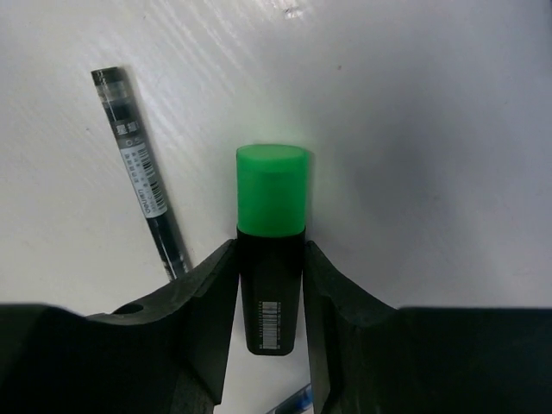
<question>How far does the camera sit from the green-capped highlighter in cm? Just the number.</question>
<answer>12</answer>
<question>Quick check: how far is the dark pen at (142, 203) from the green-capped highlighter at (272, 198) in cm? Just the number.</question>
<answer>6</answer>
